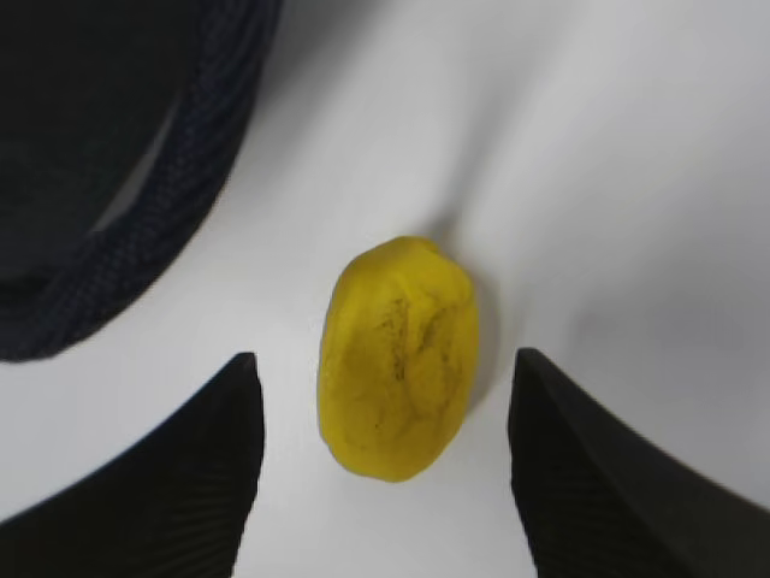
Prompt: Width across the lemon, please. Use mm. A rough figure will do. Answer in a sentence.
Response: In reality, the lemon is 42 mm wide.

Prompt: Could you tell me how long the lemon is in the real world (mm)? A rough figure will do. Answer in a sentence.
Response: Lengthwise, the lemon comes in at around 63 mm.

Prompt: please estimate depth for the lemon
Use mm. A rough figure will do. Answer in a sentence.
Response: From the viewpoint of this photo, the lemon is 145 mm away.

